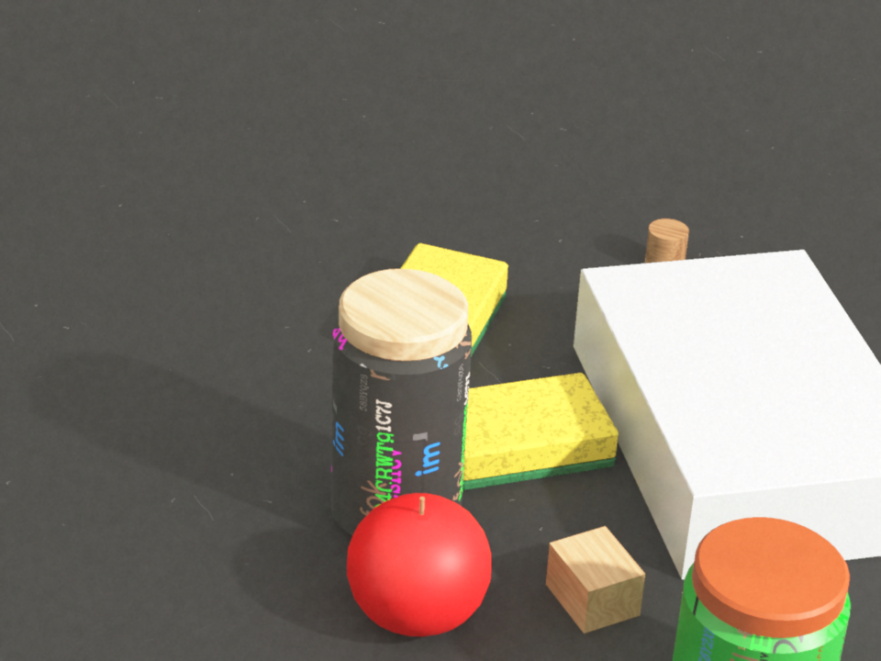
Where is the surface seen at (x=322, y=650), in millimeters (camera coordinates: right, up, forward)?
(-61, -167, 1071)

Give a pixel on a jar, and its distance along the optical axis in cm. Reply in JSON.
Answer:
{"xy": [398, 392], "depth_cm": 107.0}

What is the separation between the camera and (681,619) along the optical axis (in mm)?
1004

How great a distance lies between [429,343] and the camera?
3.476ft

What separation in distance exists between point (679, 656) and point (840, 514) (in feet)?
0.537

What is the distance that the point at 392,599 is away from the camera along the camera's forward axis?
1.044m

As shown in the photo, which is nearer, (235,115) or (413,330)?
(413,330)

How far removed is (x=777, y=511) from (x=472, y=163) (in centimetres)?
46.2

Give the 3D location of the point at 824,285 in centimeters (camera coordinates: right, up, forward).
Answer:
(23.6, 2.7, 126.6)

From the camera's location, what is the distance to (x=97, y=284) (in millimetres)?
1340

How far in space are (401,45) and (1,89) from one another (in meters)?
0.315

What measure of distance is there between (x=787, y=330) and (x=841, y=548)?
148mm

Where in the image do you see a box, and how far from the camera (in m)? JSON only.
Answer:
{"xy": [737, 396], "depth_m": 1.169}

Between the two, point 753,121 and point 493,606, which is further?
point 753,121

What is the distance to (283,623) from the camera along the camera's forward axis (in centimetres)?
108.6

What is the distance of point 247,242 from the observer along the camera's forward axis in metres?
1.389

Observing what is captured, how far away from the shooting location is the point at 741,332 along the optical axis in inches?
48.05

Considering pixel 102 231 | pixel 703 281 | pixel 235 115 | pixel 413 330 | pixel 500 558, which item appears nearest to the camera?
pixel 413 330

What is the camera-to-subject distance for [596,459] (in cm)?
119.9
